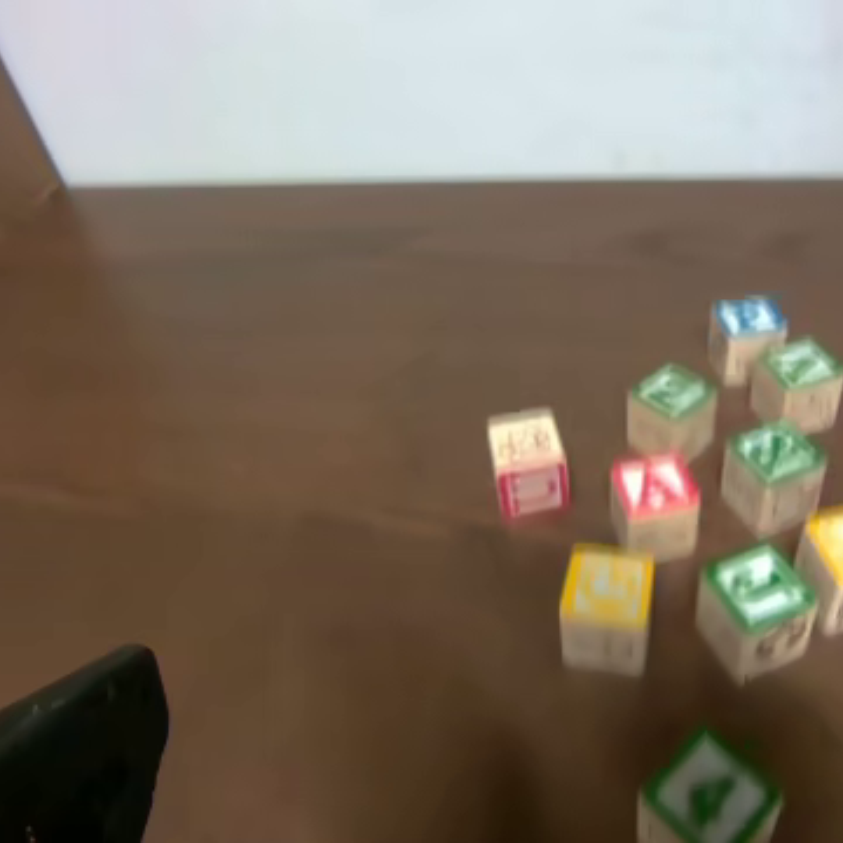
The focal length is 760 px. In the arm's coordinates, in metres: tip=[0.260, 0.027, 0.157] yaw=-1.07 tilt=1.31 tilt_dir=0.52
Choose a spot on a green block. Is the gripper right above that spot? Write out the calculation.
Green block: pixel (757, 584)
Spot straight below the gripper: below the picture
Error right in the picture ≈ 0.072 m
Error up in the picture ≈ 0.113 m
Picture right, in the arm's axes = (cos(yaw), sin(yaw)) = (cos(-1.07), sin(-1.07)) = (0.480, -0.877)
Picture up, in the arm's axes = (-sin(yaw), cos(yaw)) = (0.877, 0.480)
Move = error right * picture right + error up * picture up = 0.072 * (0.480, -0.877) + 0.113 * (0.877, 0.480) = (0.134, -0.009) m
Goal = tip + move = (0.260, 0.027) + (0.134, -0.009) = (0.394, 0.018) m
Distance to move = sqrt(0.134^2 + (-0.009)^2) = 0.134 m
Lined up (within 0.02 m)? 0.134 >= 0.02, so no
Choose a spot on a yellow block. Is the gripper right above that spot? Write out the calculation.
Yellow block: pixel (610, 574)
Spot straight below the gripper: below the picture
Error right in the picture ≈ 0.021 m
Error up in the picture ≈ 0.120 m
Picture right, in the arm's axes = (cos(yaw), sin(yaw)) = (cos(-1.07), sin(-1.07)) = (0.480, -0.877)
Picture up, in the arm's axes = (-sin(yaw), cos(yaw)) = (0.877, 0.480)
Move = error right * picture right + error up * picture up = 0.021 * (0.480, -0.877) + 0.120 * (0.877, 0.480) = (0.115, 0.039) m
Goal = tip + move = (0.260, 0.027) + (0.115, 0.039) = (0.375, 0.066) m
Distance to move = sqrt(0.115^2 + 0.039^2) = 0.121 m
Lined up (within 0.02 m)? 0.121 >= 0.02, so no
